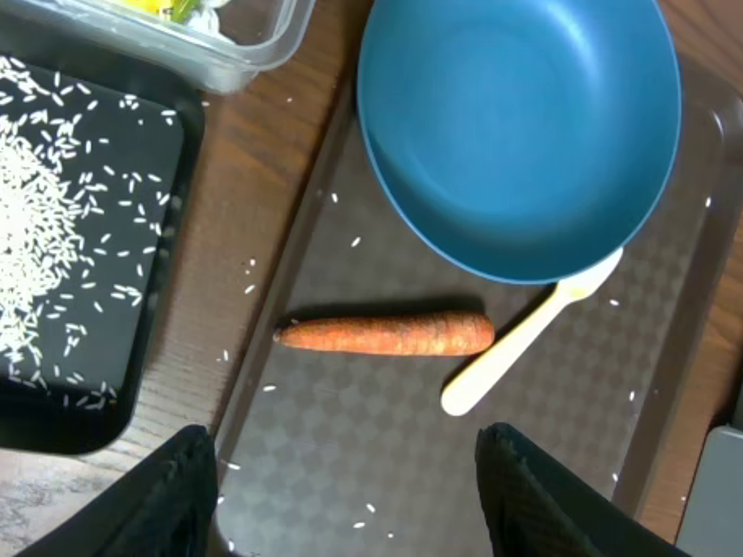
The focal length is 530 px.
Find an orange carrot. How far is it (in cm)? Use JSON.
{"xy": [452, 332], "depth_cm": 31.1}
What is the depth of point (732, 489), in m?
0.373
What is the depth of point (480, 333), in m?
0.318
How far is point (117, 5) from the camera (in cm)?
18.5
